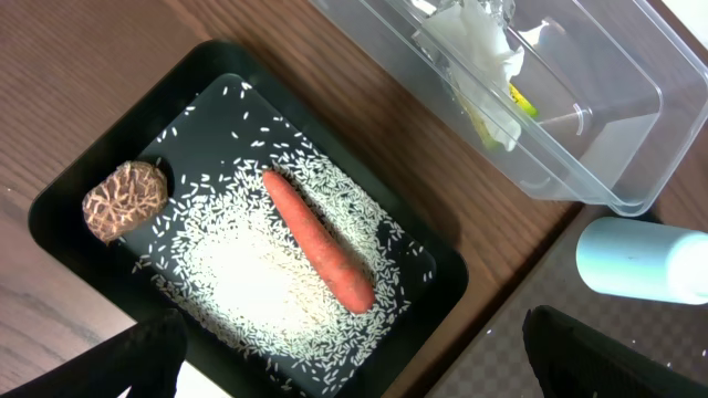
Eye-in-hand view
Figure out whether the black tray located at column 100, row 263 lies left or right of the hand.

Left

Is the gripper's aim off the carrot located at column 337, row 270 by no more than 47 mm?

No

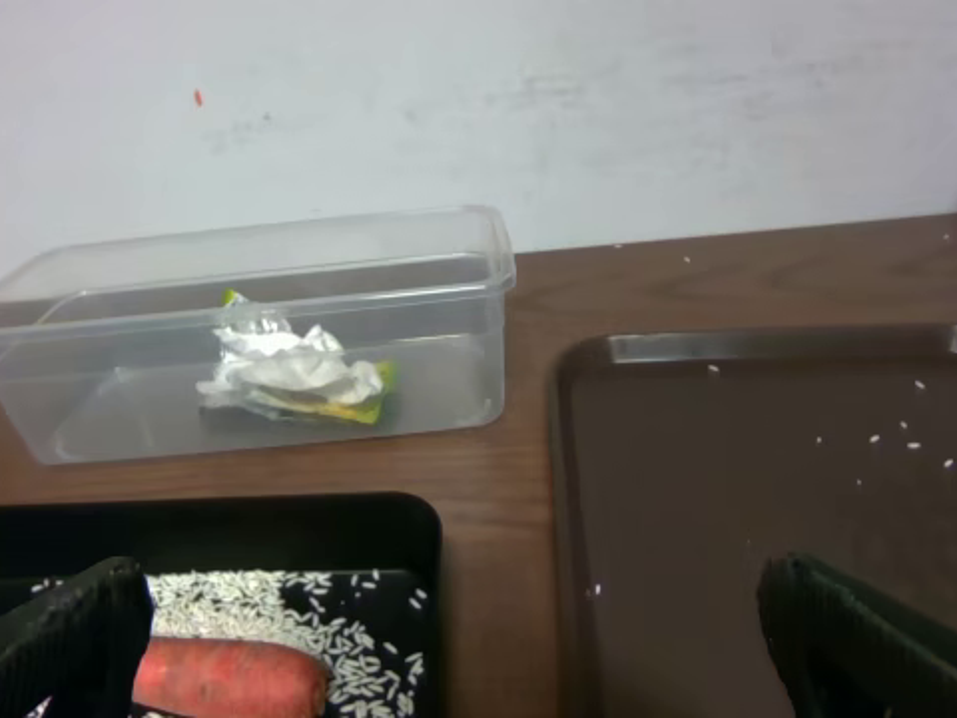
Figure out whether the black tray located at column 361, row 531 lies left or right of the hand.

Left

